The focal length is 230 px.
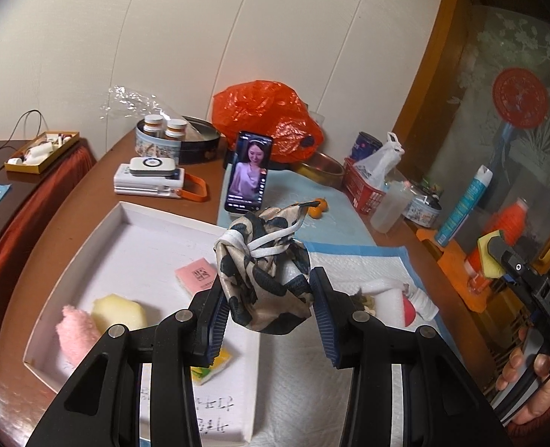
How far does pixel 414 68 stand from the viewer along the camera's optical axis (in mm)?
715

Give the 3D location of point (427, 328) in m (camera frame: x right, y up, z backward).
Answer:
(0.056, -0.039, -0.066)

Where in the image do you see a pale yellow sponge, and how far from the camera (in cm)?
(118, 310), 20.3 cm

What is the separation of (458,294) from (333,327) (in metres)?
0.724

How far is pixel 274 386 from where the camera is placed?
0.228 meters

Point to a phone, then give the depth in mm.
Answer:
(249, 177), 444 mm

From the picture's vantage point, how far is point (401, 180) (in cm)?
64.1

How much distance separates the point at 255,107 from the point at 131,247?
442mm

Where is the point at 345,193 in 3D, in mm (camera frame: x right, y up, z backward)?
(239, 101, -750)

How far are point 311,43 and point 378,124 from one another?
0.459 metres

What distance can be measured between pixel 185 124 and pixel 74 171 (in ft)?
1.546

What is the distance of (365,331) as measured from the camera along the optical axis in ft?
0.228

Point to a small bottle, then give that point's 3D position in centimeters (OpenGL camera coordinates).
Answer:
(424, 303), at (29.3, -15.9, -36.7)

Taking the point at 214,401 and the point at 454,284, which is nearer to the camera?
the point at 214,401

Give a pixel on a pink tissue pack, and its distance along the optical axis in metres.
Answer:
(197, 275), 0.287 metres

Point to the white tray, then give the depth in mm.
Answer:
(123, 213), 332 mm

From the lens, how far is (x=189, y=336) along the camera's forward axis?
0.070m

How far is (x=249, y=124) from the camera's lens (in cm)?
55.8

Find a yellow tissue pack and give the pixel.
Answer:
[216, 366]

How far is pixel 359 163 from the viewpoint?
0.734 metres

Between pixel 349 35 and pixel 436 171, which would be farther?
pixel 436 171

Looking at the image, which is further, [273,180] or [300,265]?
[273,180]

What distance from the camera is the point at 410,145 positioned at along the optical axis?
849 millimetres
